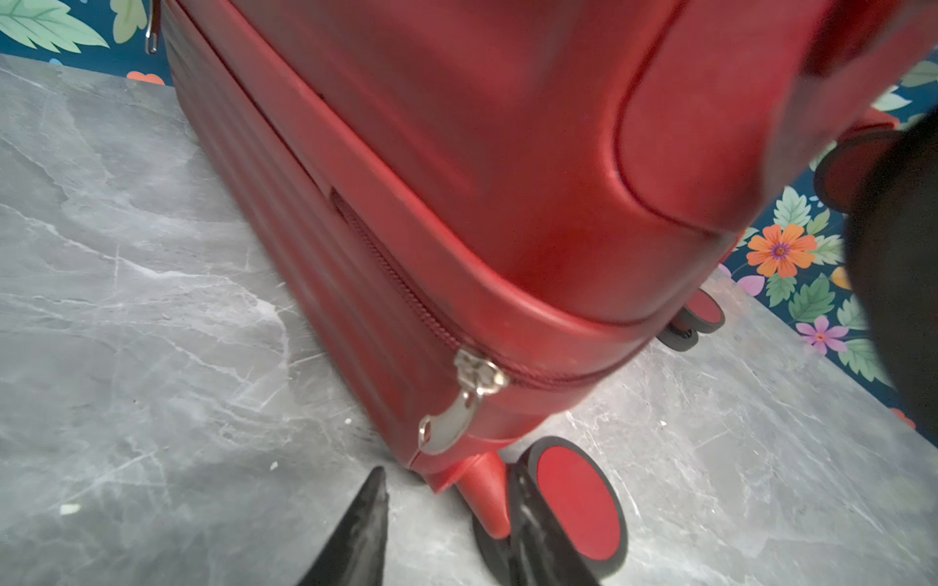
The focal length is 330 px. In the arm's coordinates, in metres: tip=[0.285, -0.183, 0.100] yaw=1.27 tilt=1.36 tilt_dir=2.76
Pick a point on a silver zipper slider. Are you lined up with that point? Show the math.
Silver zipper slider: pixel (483, 379)
Going straight down, the gripper lands at: (383, 571)
Gap right in the image ≈ -0.001 m
Gap up in the image ≈ 0.013 m
Image right, in the arm's axes = (cos(yaw), sin(yaw)) = (cos(1.27), sin(1.27)) = (0.296, 0.955)
Image up, in the arm's axes = (-sin(yaw), cos(yaw)) = (-0.955, 0.296)
Move = gap right * image right + gap up * image up = -0.001 * (0.296, 0.955) + 0.013 * (-0.955, 0.296) = (-0.013, 0.003) m
New position = tip + move = (0.285, -0.183) + (-0.013, 0.003) = (0.272, -0.180) m
Length of the move = sqrt((-0.013)^2 + 0.003^2) = 0.013 m
Lined up (within 0.02 m)? 0.013 < 0.02, so yes
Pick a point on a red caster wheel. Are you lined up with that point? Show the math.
Red caster wheel: pixel (571, 483)
Going straight down, the gripper lands at: (383, 571)
Gap right in the image ≈ 0.076 m
Gap up in the image ≈ 0.026 m
Image right, in the arm's axes = (cos(yaw), sin(yaw)) = (cos(1.27), sin(1.27)) = (0.296, 0.955)
Image up, in the arm's axes = (-sin(yaw), cos(yaw)) = (-0.955, 0.296)
Move = gap right * image right + gap up * image up = 0.076 * (0.296, 0.955) + 0.026 * (-0.955, 0.296) = (-0.002, 0.080) m
New position = tip + move = (0.285, -0.183) + (-0.002, 0.080) = (0.283, -0.103) m
Length of the move = sqrt((-0.002)^2 + 0.080^2) = 0.080 m
Lined up (within 0.02 m)? 0.080 >= 0.02, so no
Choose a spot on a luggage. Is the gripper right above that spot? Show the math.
Luggage: pixel (496, 174)
Going straight down, the gripper lands at: (383, 571)
Gap right in the image ≈ -0.016 m (measured parallel to the ground, though from here the point appears right of the landing spot)
Gap up in the image ≈ 0.023 m
Image right, in the arm's axes = (cos(yaw), sin(yaw)) = (cos(1.27), sin(1.27)) = (0.296, 0.955)
Image up, in the arm's axes = (-sin(yaw), cos(yaw)) = (-0.955, 0.296)
Move = gap right * image right + gap up * image up = -0.016 * (0.296, 0.955) + 0.023 * (-0.955, 0.296) = (-0.027, -0.008) m
New position = tip + move = (0.285, -0.183) + (-0.027, -0.008) = (0.258, -0.191) m
Length of the move = sqrt((-0.027)^2 + (-0.008)^2) = 0.028 m
Lined up (within 0.02 m)? 0.028 >= 0.02, so no
